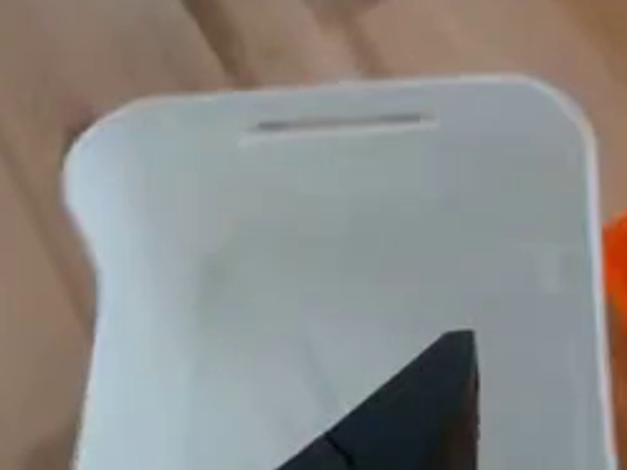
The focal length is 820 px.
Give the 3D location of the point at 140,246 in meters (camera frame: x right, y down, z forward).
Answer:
(-0.050, 0.003, 0.265)

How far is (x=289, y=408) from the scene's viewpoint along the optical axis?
297 mm

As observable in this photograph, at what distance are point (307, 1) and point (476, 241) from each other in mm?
141

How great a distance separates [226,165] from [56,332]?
120 millimetres

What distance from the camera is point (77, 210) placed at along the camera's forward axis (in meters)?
0.234

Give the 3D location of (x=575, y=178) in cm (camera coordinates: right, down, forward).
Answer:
(7.6, -1.7, 23.0)

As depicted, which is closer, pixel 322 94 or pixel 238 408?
pixel 322 94

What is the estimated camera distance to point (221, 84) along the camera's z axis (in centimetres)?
36.1

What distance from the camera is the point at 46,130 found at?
375mm

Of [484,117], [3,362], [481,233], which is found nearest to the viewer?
[484,117]

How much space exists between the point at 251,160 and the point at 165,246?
0.045 meters

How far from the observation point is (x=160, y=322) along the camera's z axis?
0.283 metres

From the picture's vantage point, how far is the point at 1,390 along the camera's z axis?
0.333m

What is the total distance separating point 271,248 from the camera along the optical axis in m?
0.310

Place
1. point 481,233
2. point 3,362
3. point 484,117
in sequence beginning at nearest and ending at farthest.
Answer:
point 484,117, point 481,233, point 3,362

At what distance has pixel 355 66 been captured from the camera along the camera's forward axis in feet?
1.138

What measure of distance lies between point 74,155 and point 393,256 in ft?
0.393

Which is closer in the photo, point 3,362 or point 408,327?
point 408,327

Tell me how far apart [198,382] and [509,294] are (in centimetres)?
11.5

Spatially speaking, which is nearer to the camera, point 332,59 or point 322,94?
point 322,94

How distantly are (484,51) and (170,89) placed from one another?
133 millimetres

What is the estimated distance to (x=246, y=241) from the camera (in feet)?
0.994

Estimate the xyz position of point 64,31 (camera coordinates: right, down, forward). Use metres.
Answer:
(-0.106, -0.090, 0.395)
